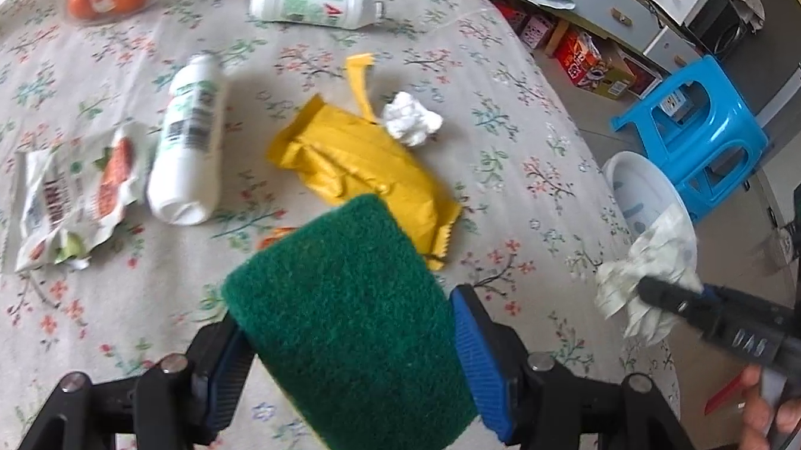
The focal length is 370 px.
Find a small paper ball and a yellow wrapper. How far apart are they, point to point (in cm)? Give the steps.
Small paper ball: at (411, 118), depth ≈ 23.9 cm
Yellow wrapper: at (369, 160), depth ≈ 21.8 cm
Gap across the image ≈ 4.2 cm
Depth gap = 23.9 - 21.8 = 2.1 cm
Distance = sqrt(gap across the image^2 + depth gap^2) = sqrt(4.2^2 + 2.1^2) = 4.7 cm
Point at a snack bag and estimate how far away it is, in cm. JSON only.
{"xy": [72, 195], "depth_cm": 16.1}
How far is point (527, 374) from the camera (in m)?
0.068
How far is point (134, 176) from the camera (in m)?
0.167
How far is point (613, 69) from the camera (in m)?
0.977
